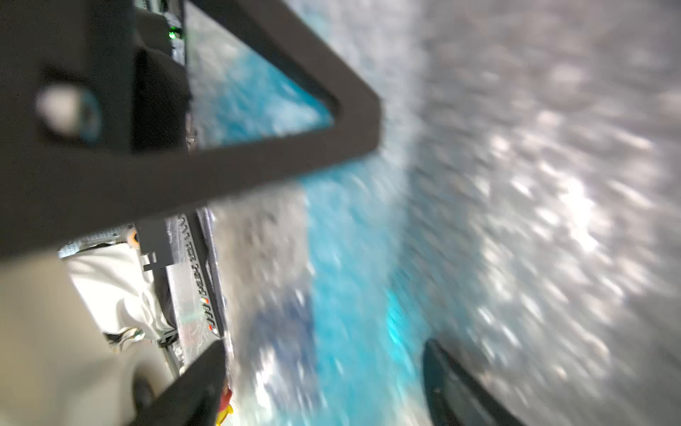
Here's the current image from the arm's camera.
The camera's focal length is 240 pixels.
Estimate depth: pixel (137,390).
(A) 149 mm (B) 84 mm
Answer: (B) 84 mm
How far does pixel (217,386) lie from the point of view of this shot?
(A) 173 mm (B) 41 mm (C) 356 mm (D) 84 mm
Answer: (D) 84 mm
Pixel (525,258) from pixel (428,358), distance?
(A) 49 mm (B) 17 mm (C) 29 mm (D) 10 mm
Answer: (A) 49 mm
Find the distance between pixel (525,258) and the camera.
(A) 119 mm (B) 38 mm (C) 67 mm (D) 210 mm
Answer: (C) 67 mm
